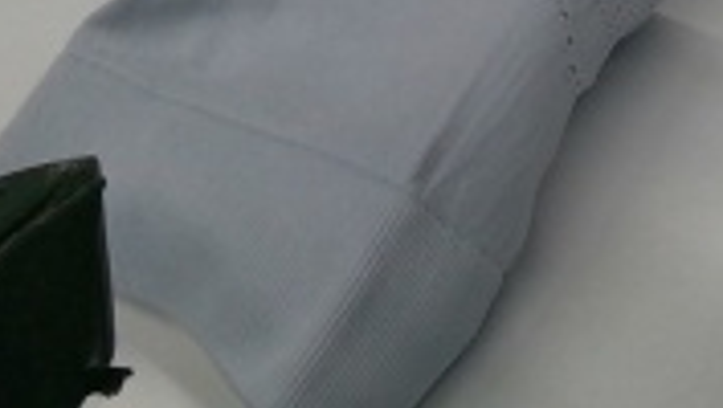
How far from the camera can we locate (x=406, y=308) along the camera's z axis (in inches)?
7.64

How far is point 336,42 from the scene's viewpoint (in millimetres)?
237

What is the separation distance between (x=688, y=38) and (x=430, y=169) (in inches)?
4.91

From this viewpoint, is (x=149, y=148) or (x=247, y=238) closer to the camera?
(x=247, y=238)

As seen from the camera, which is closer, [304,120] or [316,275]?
[316,275]

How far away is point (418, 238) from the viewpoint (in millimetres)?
195

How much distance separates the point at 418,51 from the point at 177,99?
0.228 feet

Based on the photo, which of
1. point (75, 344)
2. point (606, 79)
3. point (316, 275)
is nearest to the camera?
point (75, 344)

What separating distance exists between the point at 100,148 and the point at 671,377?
0.157 m

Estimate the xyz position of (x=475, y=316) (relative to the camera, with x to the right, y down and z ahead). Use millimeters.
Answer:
(27, 25, 205)

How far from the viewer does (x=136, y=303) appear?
25.3 centimetres

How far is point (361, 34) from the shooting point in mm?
234

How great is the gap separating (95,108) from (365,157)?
0.092 metres

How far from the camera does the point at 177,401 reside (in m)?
0.234

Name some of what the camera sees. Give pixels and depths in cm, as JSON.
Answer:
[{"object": "folded grey cloth", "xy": [369, 120], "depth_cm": 20.9}]

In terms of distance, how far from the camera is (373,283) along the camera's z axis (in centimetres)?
19.1

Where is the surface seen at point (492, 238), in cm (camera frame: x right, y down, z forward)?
(3.0, 0.8, 20.2)

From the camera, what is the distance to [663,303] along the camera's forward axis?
21.8 cm
